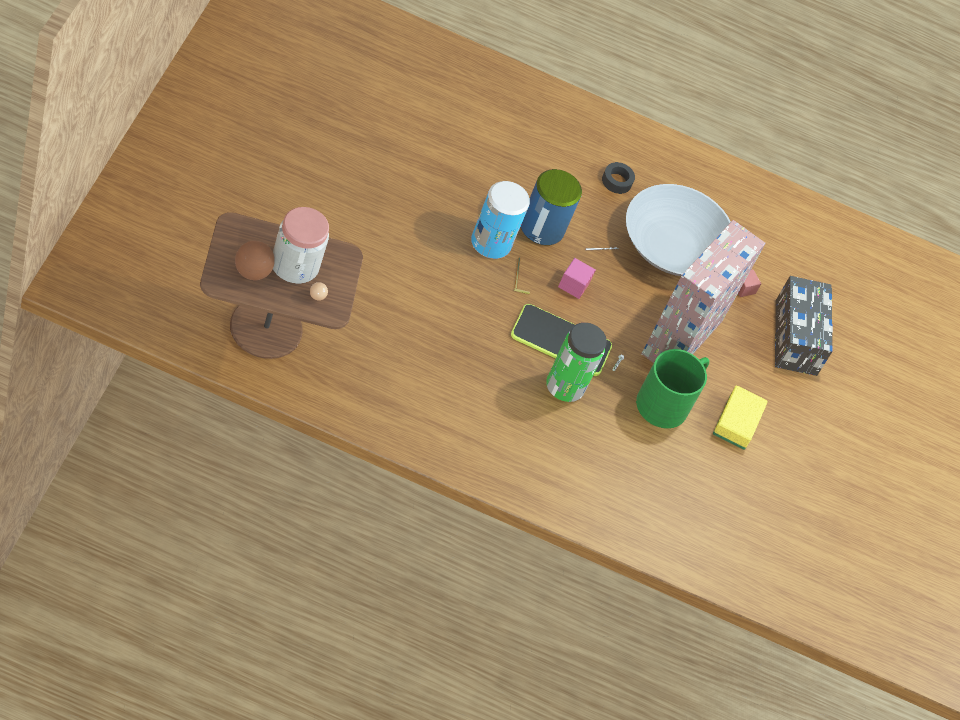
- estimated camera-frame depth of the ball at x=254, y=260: 3.31 m
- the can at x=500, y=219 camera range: 3.59 m
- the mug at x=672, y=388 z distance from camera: 3.61 m
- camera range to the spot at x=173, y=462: 4.44 m
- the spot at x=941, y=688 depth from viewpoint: 3.42 m
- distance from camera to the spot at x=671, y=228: 3.80 m
